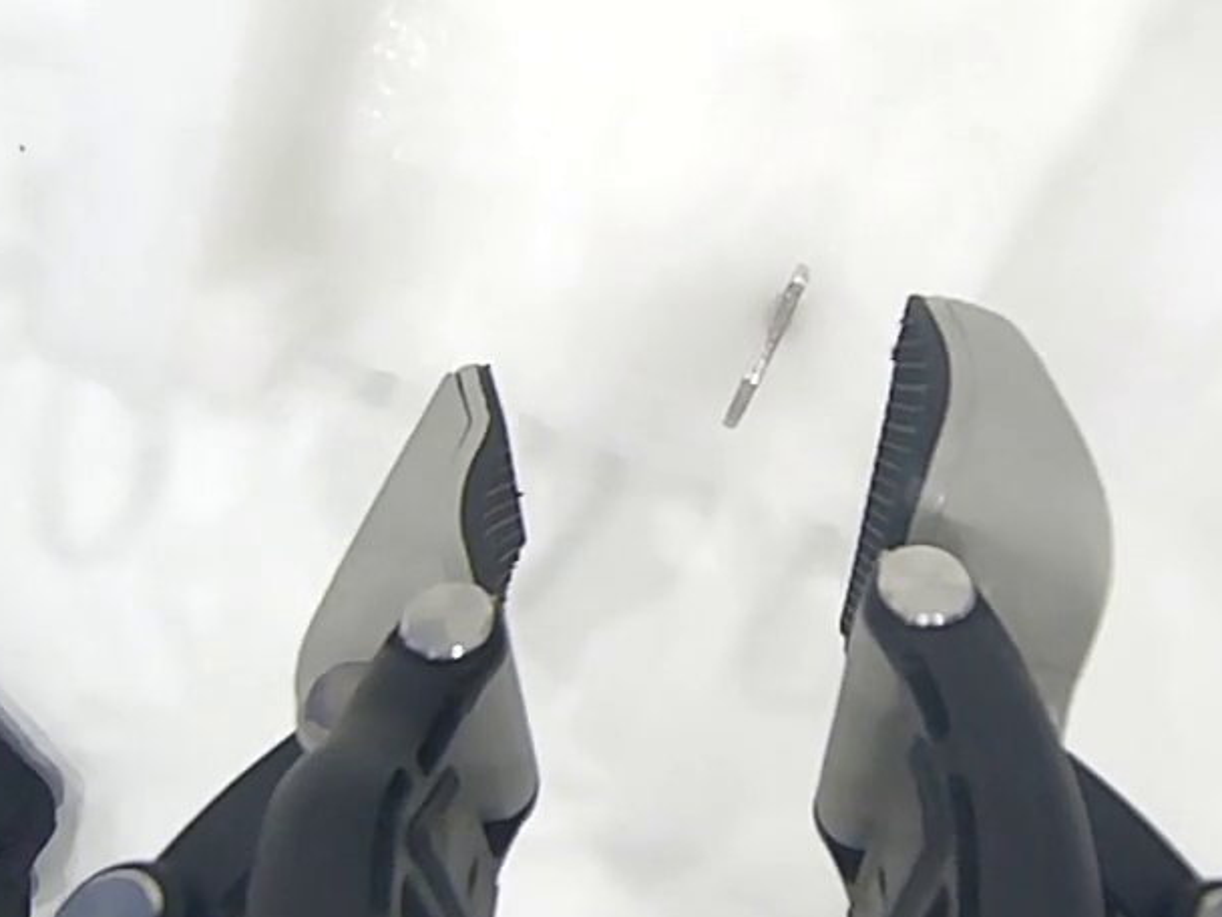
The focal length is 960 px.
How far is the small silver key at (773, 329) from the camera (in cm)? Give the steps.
Actual size ≈ 3.4 cm
Endpoints: (726, 427), (804, 266)
Size in pixels = √((804 - 726)² + (427 - 266)²) = 179 px
Depth = focal length · actual size / size in pixels = 960 · 3.4 / 179 = 18.2 cm
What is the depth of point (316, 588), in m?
0.217
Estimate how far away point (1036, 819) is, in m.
0.069
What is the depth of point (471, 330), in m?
0.175
